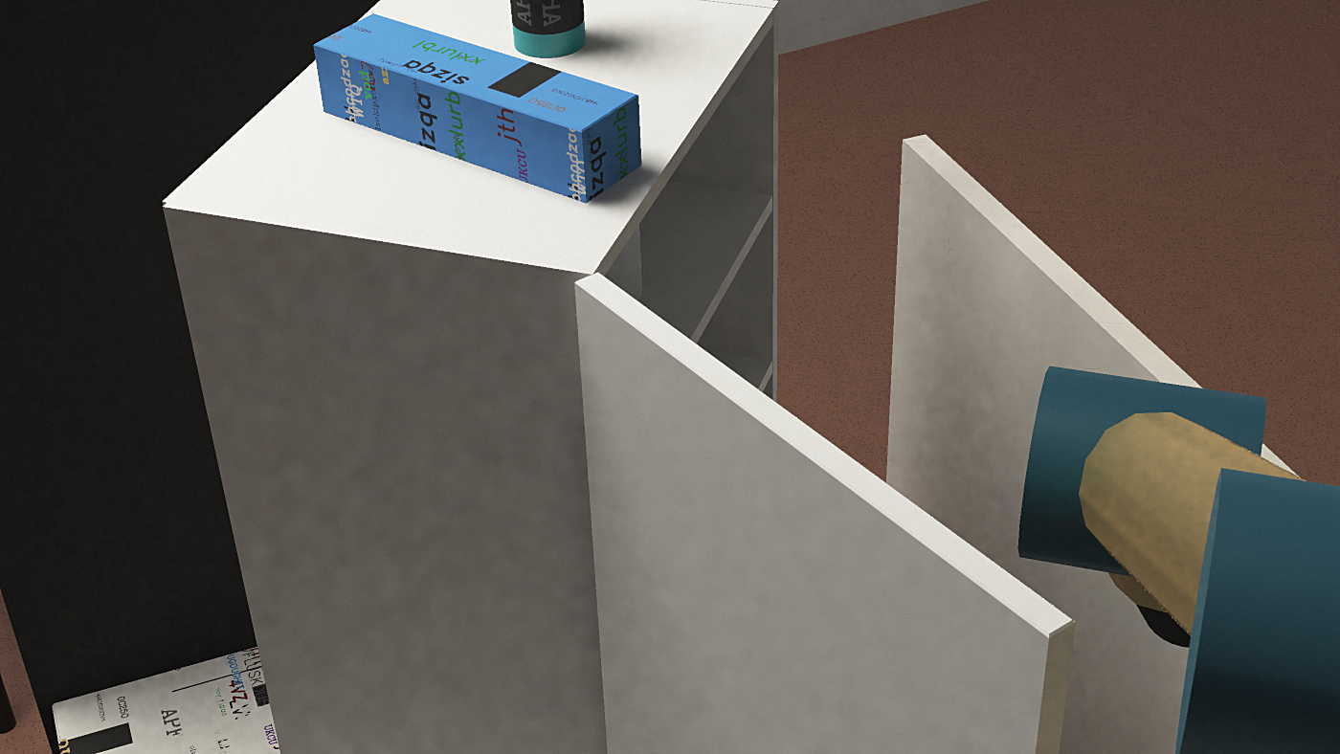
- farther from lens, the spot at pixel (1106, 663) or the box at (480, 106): The spot at pixel (1106, 663).
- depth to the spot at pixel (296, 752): 1.19 metres.
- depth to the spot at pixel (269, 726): 1.40 metres.
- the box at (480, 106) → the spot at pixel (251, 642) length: 0.65 metres.
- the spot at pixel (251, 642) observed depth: 1.46 metres.
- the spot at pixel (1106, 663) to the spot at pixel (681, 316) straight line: 0.46 metres.
